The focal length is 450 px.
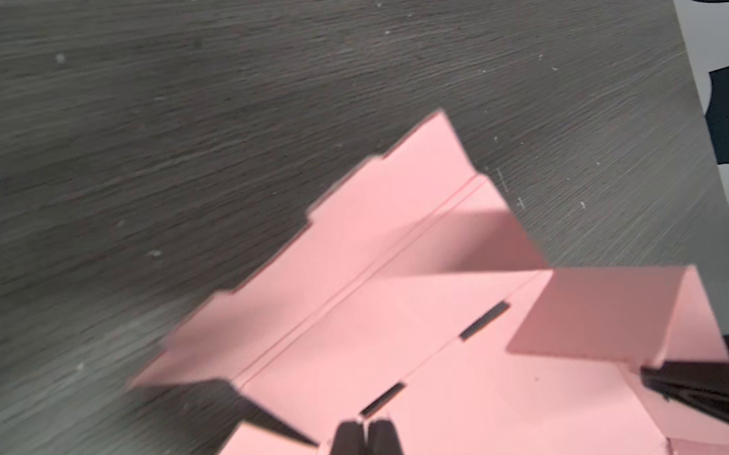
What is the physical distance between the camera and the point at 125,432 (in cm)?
15.4

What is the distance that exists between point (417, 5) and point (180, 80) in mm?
148

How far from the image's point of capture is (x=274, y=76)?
196mm

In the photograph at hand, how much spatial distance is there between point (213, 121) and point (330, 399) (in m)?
0.110

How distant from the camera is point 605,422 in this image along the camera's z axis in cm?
19.2

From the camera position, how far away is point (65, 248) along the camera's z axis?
14.7 centimetres

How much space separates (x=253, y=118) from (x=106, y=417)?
116 millimetres

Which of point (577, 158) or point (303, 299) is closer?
point (303, 299)

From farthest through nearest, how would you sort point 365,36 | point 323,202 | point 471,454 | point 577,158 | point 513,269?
point 577,158, point 365,36, point 471,454, point 513,269, point 323,202

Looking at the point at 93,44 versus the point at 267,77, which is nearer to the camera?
the point at 93,44

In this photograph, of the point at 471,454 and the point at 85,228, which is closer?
the point at 85,228

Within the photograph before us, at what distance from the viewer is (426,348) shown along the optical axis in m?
0.144

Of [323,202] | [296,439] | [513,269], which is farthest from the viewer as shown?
[296,439]

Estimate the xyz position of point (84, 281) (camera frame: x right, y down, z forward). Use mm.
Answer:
(-94, 16, 150)

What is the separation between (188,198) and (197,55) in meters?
0.055

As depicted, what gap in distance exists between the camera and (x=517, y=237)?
13.0cm

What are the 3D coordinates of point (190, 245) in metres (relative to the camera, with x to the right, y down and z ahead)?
(-0.066, 0.006, 0.171)

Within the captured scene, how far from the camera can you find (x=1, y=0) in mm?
140

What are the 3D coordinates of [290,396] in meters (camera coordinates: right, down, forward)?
(-0.023, 0.049, 0.144)

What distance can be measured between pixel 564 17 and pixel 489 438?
0.312 meters

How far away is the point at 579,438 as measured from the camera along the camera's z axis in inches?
7.62

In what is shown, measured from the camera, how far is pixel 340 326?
13.1 cm
